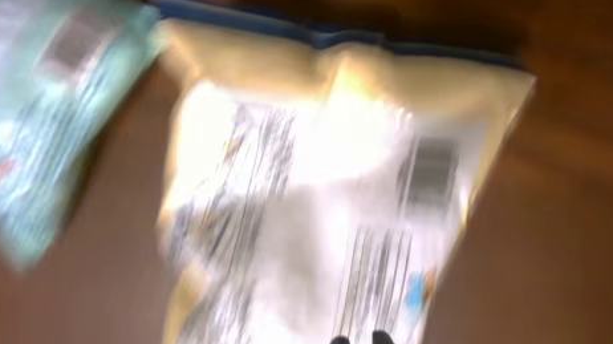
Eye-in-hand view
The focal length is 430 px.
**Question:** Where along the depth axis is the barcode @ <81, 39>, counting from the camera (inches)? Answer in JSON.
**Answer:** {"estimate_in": 6.0}

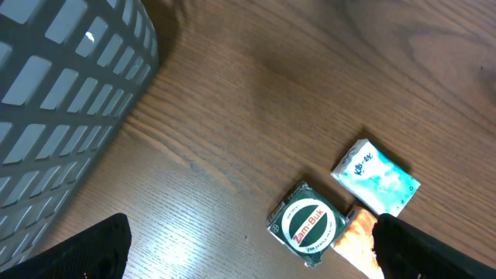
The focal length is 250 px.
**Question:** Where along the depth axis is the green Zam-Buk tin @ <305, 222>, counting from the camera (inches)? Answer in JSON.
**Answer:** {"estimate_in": 10.3}

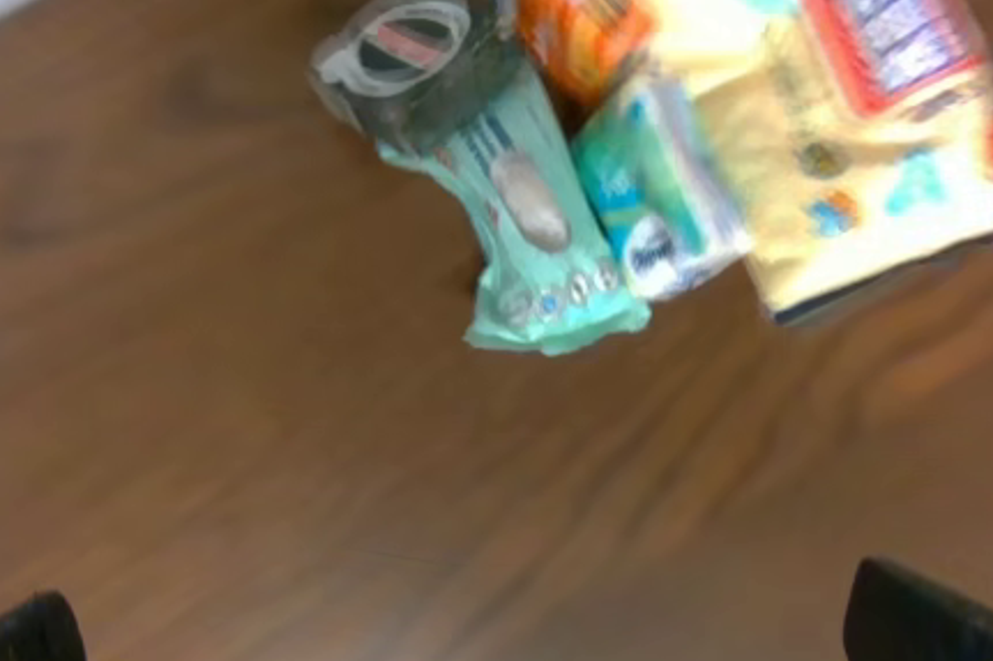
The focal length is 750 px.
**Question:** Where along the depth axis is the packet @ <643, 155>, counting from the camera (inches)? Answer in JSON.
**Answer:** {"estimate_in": 10.3}

